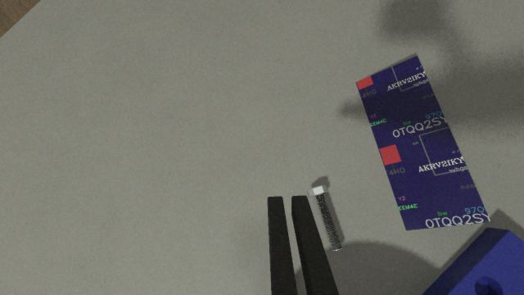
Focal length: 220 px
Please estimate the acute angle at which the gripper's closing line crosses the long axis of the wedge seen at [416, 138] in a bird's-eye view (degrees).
81
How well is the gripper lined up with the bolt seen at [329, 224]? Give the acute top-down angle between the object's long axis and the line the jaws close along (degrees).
77
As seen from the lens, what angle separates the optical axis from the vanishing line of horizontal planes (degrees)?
73
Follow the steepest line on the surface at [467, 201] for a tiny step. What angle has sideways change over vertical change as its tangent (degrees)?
66
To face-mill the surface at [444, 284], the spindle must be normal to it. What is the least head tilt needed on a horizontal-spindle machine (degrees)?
0
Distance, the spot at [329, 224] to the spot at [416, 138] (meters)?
0.115
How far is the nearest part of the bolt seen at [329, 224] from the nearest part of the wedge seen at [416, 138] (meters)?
0.061
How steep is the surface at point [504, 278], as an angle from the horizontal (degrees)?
0
